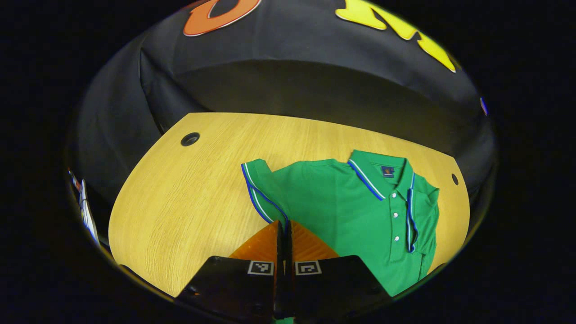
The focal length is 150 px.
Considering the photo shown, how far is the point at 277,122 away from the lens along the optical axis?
0.324 metres

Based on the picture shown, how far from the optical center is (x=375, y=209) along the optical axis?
0.182 metres

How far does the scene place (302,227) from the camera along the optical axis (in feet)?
0.416

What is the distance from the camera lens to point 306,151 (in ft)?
0.861

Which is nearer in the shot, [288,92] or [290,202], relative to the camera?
[290,202]

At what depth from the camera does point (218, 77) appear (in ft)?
0.875

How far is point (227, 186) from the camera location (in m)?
0.201

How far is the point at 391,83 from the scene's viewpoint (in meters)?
0.195

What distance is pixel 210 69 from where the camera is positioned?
24.5cm

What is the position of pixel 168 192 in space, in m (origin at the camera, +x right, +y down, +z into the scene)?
(-0.205, 0.050, 0.183)

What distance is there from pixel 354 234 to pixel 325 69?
1.102ft

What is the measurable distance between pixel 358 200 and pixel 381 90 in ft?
0.880

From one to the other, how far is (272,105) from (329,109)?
140 millimetres

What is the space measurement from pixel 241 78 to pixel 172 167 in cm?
27.2

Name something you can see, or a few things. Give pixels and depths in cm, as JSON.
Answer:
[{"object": "shirt", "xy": [342, 211], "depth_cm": 18.4}, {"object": "wooden desk", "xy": [202, 188], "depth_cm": 19.6}]

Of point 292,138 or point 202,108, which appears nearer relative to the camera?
point 292,138

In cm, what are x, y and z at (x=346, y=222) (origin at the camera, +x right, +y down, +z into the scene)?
(8.2, 8.6, 17.3)

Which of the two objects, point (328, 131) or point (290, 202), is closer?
point (290, 202)
